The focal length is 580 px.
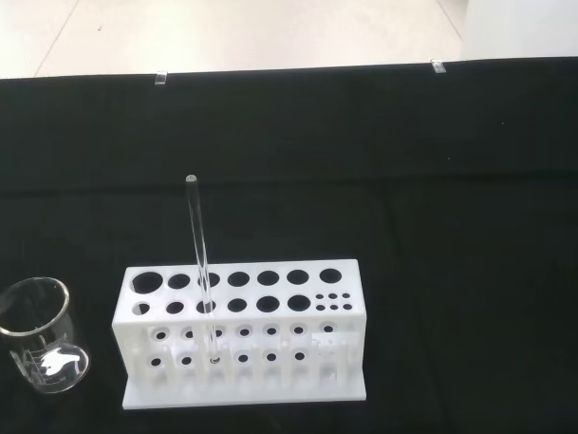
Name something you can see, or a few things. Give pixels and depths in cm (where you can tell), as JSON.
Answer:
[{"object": "small clear glass beaker", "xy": [40, 332]}, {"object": "thin clear glass rod", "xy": [200, 256]}, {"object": "white test tube rack", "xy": [242, 332], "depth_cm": 55.0}]

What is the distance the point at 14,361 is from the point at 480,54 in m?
1.586

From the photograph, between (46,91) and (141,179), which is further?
(46,91)

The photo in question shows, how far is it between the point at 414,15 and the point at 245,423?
252.0 cm

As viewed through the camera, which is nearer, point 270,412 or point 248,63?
point 270,412

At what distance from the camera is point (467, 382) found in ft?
1.865

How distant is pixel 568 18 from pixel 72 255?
1142 mm

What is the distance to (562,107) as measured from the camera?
95.2cm

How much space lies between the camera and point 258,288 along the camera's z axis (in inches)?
21.30

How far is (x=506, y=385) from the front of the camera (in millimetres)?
566

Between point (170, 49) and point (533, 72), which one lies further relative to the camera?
point (170, 49)

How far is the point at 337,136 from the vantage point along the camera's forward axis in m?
0.898

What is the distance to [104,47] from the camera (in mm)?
2494

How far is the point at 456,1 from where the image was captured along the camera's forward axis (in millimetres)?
2824

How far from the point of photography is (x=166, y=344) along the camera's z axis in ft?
1.834

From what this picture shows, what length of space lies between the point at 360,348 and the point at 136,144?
20.02 inches

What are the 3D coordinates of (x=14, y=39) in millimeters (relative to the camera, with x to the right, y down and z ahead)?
(-1201, -780, 2554)

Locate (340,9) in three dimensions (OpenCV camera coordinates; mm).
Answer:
(244, -987, 2767)
